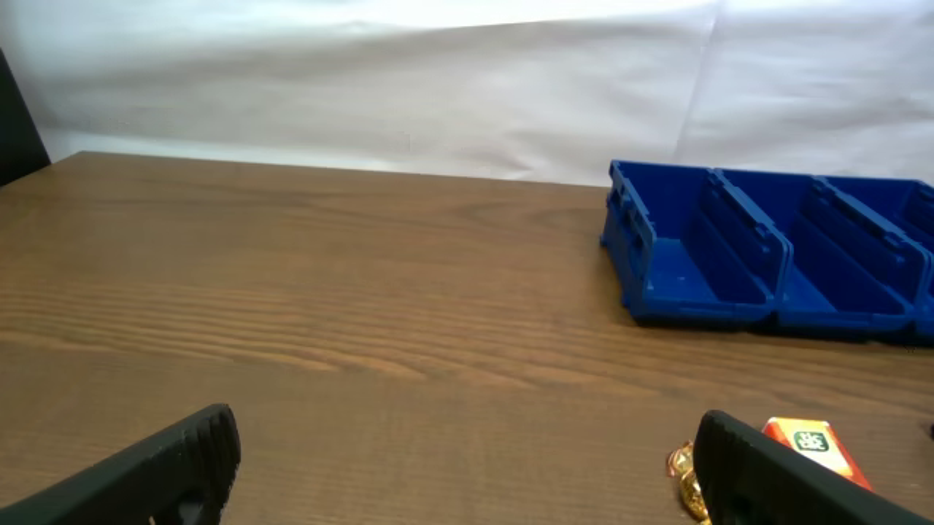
1. Is the orange candy at [815, 441]'s pixel x-coordinate less than half the image width?
no
2. Say the orange candy at [815, 441] is blown rightward. Does it drift toward the edge or the middle of the image?
the edge
3. Which side of the image centre has room free of the tray at [759, 285], left or right?
left
